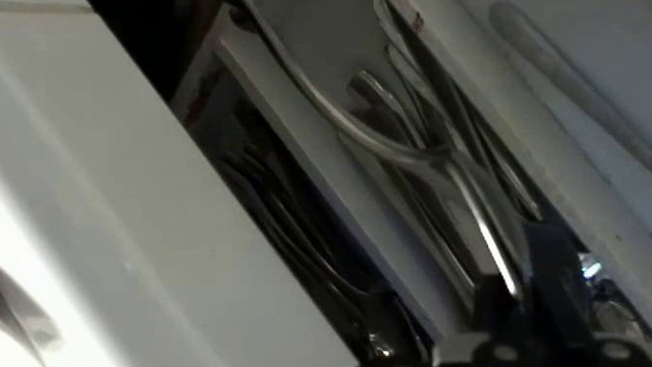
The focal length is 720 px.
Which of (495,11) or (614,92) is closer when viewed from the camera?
(614,92)

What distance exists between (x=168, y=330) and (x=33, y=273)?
0.038 m

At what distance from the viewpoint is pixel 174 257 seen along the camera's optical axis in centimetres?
18.8

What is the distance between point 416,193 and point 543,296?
15.5 centimetres

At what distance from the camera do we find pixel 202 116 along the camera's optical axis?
1.229 ft

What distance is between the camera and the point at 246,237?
0.207 meters

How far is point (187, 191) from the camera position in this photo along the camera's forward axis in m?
0.205

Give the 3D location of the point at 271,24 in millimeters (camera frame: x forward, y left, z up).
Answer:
(338, 24, 72)

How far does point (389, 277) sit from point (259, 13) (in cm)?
13.1

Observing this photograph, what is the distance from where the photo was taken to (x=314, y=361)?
191 millimetres

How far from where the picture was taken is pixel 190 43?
357 millimetres

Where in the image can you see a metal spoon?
(351, 123)

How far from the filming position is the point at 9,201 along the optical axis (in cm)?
18.7

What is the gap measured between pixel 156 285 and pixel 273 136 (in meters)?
0.188

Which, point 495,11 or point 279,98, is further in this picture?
point 279,98

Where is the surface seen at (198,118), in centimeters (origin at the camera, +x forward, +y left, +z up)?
(37.5, 6.4, 3.2)

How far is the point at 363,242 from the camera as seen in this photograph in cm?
30.6

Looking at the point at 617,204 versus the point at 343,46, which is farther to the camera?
the point at 343,46
